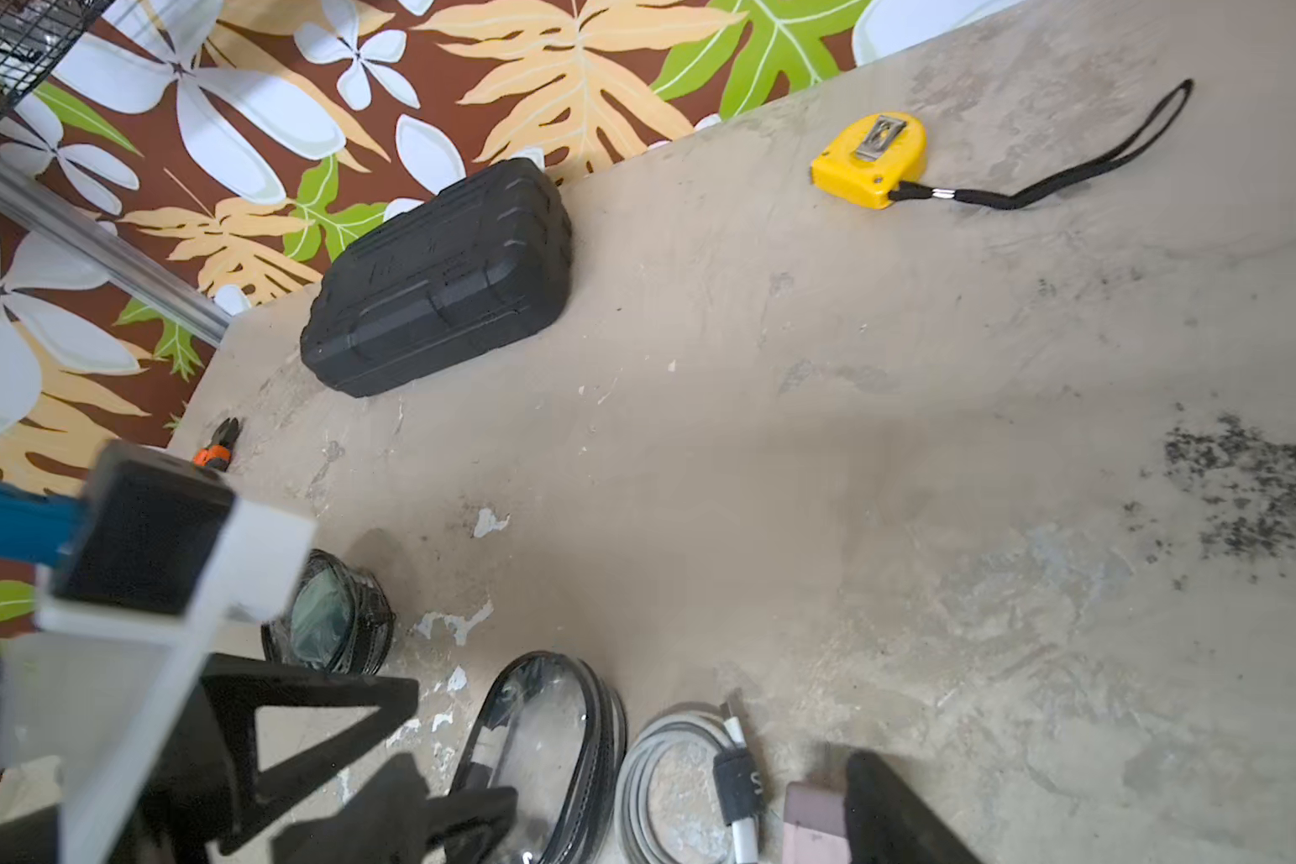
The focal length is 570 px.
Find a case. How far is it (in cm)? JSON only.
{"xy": [450, 282], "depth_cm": 42.6}
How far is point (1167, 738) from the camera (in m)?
0.20
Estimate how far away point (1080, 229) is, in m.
0.29
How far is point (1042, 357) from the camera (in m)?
0.27
